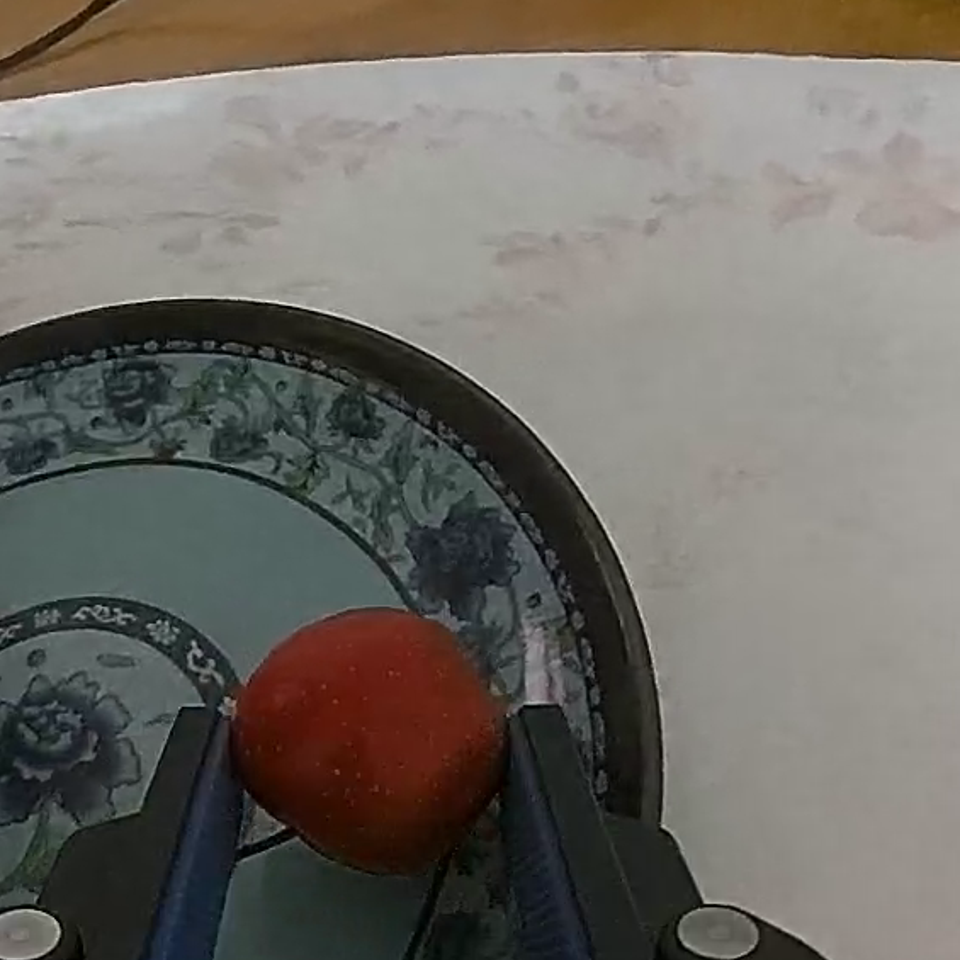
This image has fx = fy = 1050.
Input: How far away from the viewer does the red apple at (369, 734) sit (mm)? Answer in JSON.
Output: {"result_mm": 109}
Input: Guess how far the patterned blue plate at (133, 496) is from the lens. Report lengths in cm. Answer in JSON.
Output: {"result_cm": 18.1}
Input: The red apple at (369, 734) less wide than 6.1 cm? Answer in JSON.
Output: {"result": true}
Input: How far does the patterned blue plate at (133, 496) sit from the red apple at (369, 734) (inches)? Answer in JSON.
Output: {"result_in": 3.4}
